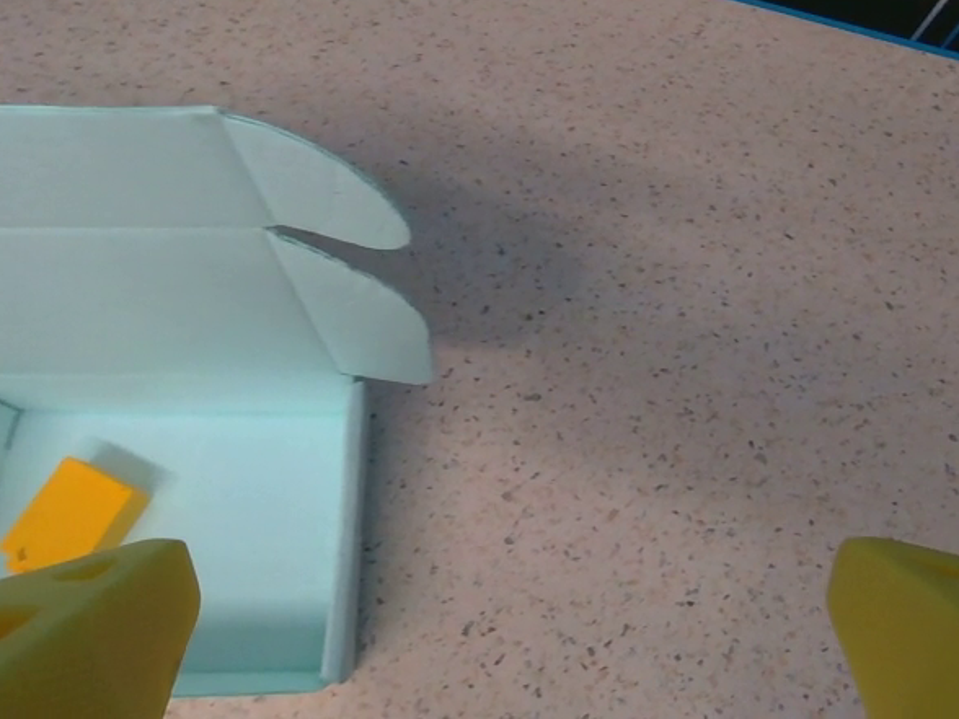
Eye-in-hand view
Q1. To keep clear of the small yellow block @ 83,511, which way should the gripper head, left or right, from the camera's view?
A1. Right.

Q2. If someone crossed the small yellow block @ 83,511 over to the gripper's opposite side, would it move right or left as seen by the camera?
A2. Right.

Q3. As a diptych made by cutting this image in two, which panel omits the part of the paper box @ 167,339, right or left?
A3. Right.

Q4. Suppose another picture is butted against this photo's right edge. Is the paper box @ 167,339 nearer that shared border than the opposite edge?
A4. No.

